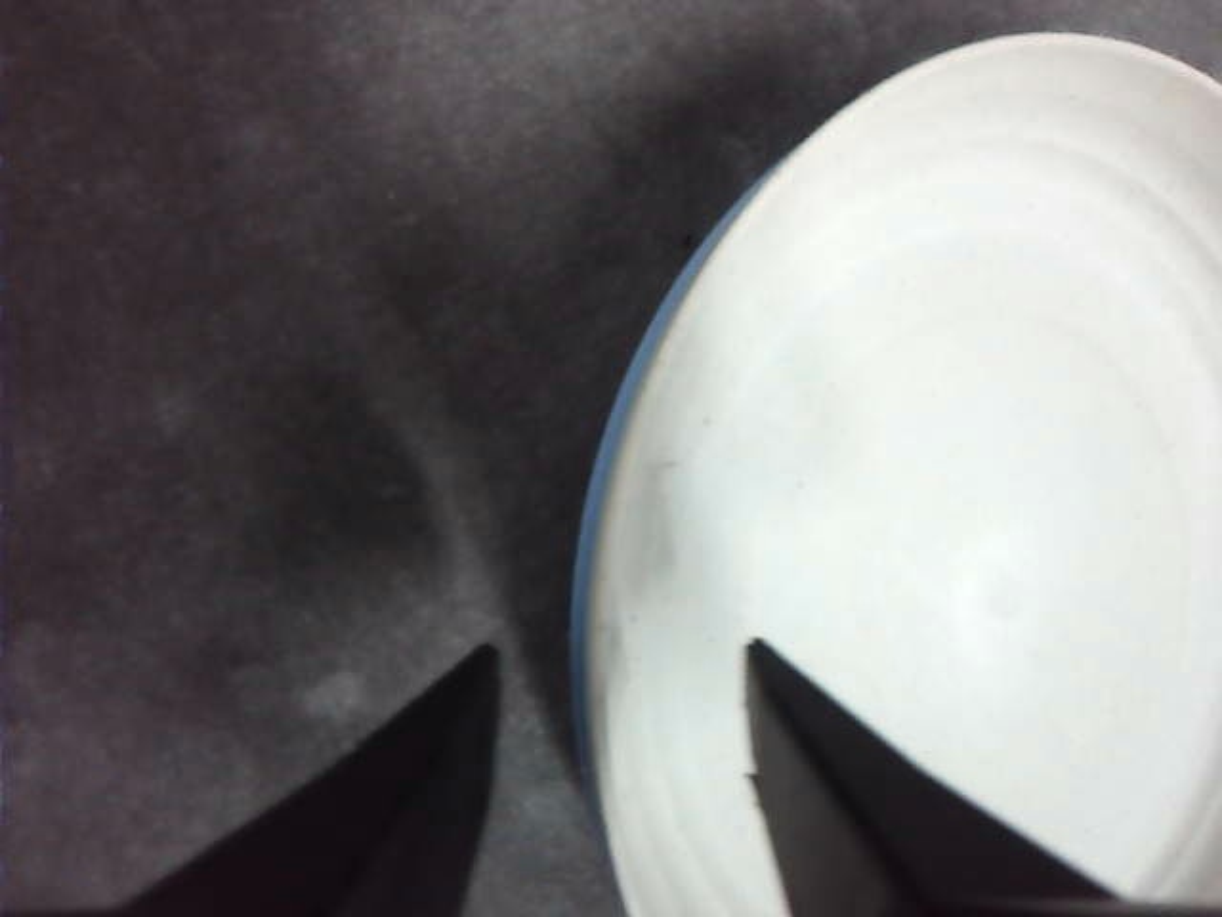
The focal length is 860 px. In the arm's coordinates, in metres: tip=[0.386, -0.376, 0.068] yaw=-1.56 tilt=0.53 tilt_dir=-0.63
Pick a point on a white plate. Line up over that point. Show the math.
White plate: at (913, 449)
Going straight down, the gripper lands at: (604, 654)
Offset right in the image ≈ 0.068 m
Offset up in the image ≈ 0.034 m
Image right, in the arm's axes = (cos(yaw), sin(yaw)) = (cos(-1.56), sin(-1.56)) = (0.011, -1.000)
Image up, in the arm's axes = (-sin(yaw), cos(yaw)) = (1.000, 0.011)
Move = offset right · image right + offset up · image up = 0.068 · (0.011, -1.000) + 0.034 · (1.000, 0.011) = (0.035, -0.068) m
New position = tip + move = (0.386, -0.376) + (0.035, -0.068) = (0.421, -0.444) m
Length of the move = √(0.035² + (-0.068)²) = 0.076 m
Lined up already (within 0.02 m)? 0.076 ≥ 0.02, so no
